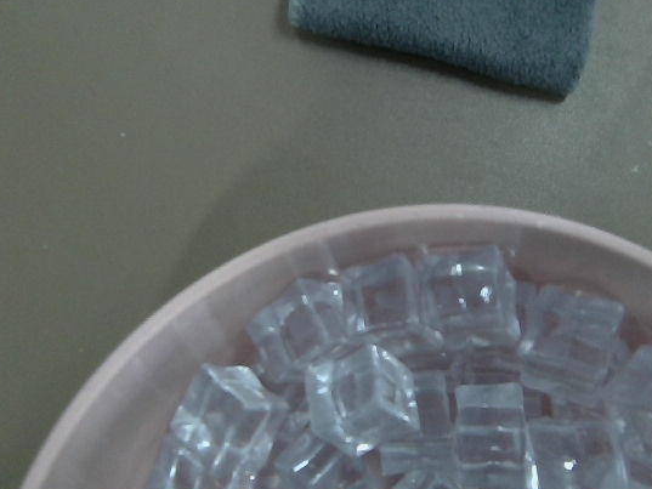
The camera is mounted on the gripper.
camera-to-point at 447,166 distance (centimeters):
23
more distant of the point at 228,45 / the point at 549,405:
point at 228,45
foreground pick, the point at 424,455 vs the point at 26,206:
point at 424,455
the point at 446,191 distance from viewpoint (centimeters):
23
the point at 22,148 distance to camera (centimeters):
23
